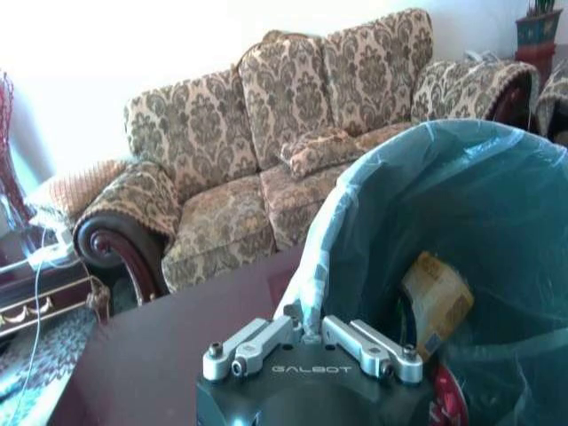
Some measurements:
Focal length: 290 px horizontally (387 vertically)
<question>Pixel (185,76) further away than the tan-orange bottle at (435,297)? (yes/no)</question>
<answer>yes</answer>
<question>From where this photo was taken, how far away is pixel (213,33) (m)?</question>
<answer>1.948 m</answer>
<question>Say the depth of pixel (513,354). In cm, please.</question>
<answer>24.9 cm</answer>
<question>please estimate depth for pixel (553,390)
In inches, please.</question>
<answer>9.3 in</answer>
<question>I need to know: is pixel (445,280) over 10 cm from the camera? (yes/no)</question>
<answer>yes</answer>
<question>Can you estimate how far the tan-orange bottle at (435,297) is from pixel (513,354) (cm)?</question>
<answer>7.0 cm</answer>
